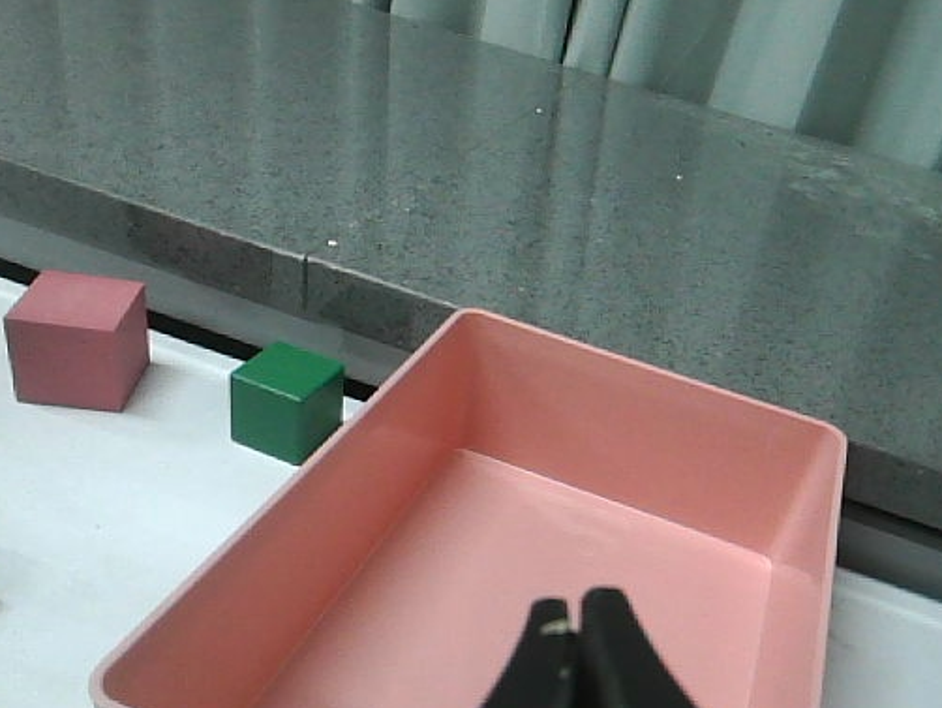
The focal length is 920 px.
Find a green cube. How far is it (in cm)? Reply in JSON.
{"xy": [288, 391], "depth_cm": 54.5}
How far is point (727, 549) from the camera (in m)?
0.574
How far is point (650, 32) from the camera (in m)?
1.079
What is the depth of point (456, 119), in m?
0.873
